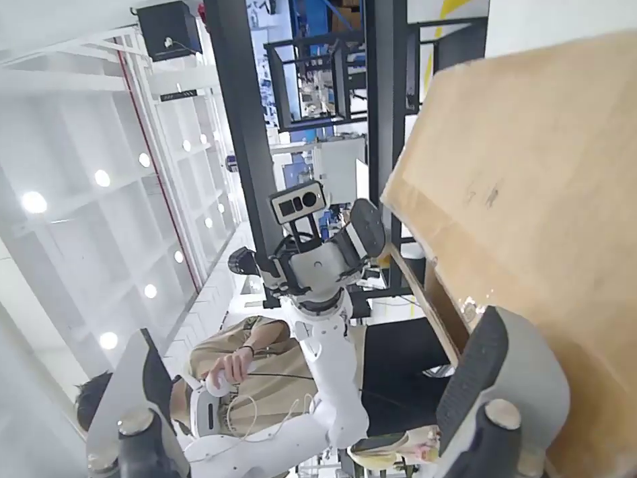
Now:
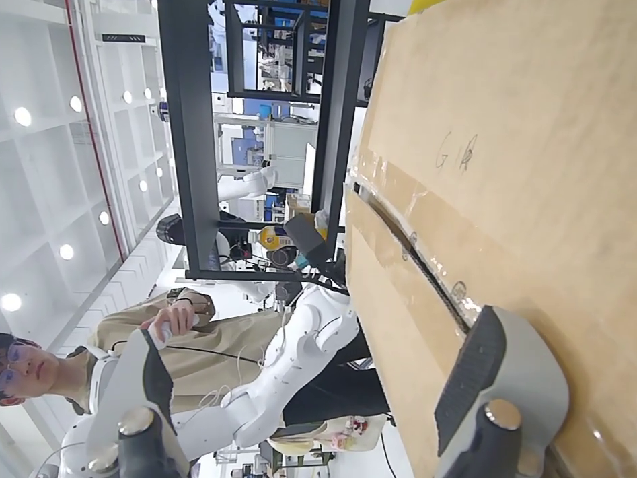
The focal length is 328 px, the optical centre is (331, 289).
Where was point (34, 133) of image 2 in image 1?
[113, 191]
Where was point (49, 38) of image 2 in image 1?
[114, 105]
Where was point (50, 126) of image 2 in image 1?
[126, 183]
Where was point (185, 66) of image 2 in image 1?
[245, 117]
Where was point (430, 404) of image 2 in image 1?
hidden
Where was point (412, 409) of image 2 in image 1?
hidden
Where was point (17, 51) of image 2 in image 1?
[89, 121]
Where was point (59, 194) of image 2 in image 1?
[140, 240]
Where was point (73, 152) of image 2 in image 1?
[147, 202]
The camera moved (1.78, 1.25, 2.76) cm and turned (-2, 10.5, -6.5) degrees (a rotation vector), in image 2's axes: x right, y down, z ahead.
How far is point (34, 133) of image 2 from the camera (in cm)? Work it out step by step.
Match in image 1: (113, 191)
Lens distortion: too large to triangulate
Depth ≈ 341.5 cm
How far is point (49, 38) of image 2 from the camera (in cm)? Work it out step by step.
Match in image 1: (114, 105)
Lens distortion: too large to triangulate
Depth ≈ 344.3 cm
